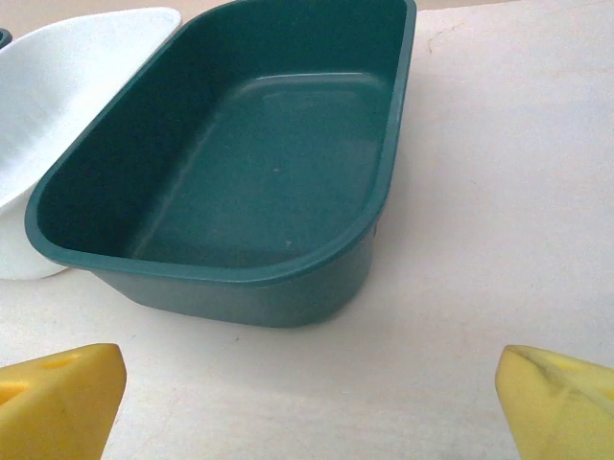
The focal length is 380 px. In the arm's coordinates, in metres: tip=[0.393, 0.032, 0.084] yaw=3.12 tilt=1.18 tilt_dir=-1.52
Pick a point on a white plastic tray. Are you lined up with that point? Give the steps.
White plastic tray: pixel (64, 69)
Where the gripper would land, going straight down: (338, 431)
Offset right in the picture ≈ -0.240 m
Offset up in the picture ≈ 0.302 m
Picture right, in the arm's axes = (cos(yaw), sin(yaw)) = (cos(3.12), sin(3.12)) = (-1.000, 0.022)
Picture up, in the arm's axes = (-sin(yaw), cos(yaw)) = (-0.022, -1.000)
Move = offset right × picture right + offset up × picture up = -0.240 × (-1.000, 0.022) + 0.302 × (-0.022, -1.000) = (0.233, -0.307) m
Target = tip + move = (0.393, 0.032) + (0.233, -0.307) = (0.626, -0.275) m
Distance to move = √(0.233² + (-0.307)²) = 0.385 m
Lined up (within 0.02 m)? 0.385 ≥ 0.02, so no
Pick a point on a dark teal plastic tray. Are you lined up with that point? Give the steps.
Dark teal plastic tray: pixel (223, 192)
Where the gripper would land, going straight down: (338, 431)
Offset right in the picture ≈ -0.068 m
Offset up in the picture ≈ 0.141 m
Picture right, in the arm's axes = (cos(yaw), sin(yaw)) = (cos(3.12), sin(3.12)) = (-1.000, 0.022)
Picture up, in the arm's axes = (-sin(yaw), cos(yaw)) = (-0.022, -1.000)
Move = offset right × picture right + offset up × picture up = -0.068 × (-1.000, 0.022) + 0.141 × (-0.022, -1.000) = (0.065, -0.142) m
Target = tip + move = (0.393, 0.032) + (0.065, -0.142) = (0.458, -0.110) m
Distance to move = √(0.065² + (-0.142)²) = 0.156 m
Lined up (within 0.02 m)? 0.156 ≥ 0.02, so no
